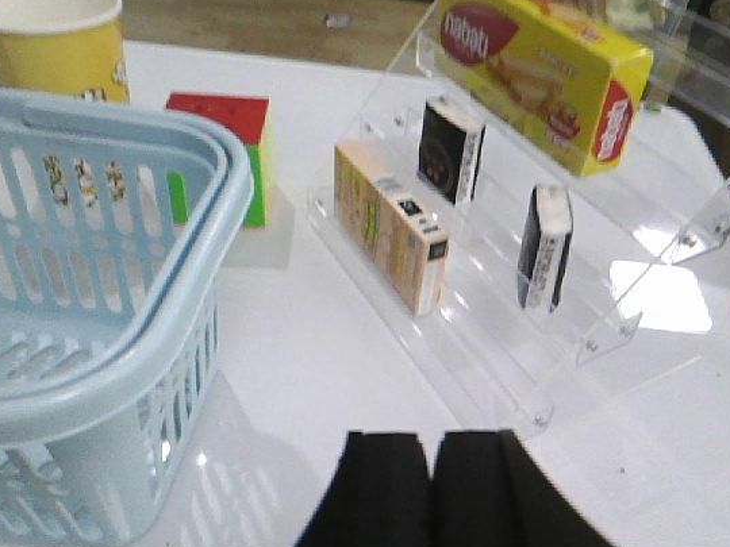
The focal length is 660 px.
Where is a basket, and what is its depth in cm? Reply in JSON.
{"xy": [133, 266], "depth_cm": 47.3}
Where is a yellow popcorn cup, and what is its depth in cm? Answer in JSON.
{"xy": [54, 41], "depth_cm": 49.5}
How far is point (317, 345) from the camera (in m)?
0.53
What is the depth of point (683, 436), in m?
0.50
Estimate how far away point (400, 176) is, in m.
0.57
